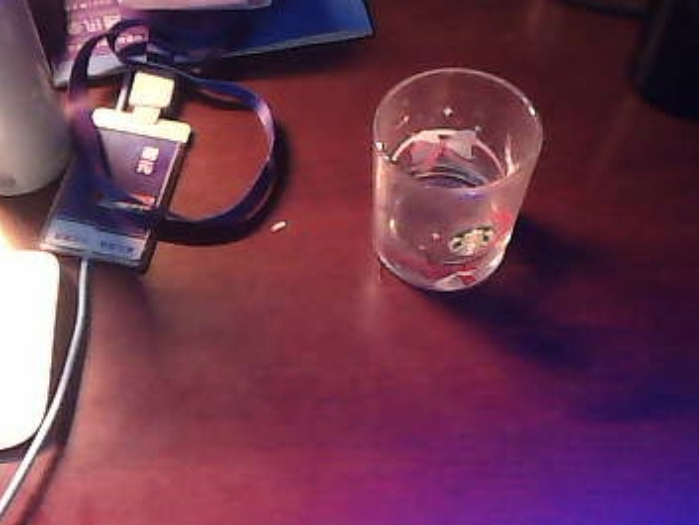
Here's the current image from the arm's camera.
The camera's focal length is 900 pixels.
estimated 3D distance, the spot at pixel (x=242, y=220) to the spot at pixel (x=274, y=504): 162 millimetres.
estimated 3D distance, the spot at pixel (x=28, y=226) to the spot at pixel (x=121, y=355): 103 millimetres.
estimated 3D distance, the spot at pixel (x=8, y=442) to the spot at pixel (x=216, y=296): 126 millimetres.
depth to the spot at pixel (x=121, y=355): 457 millimetres.
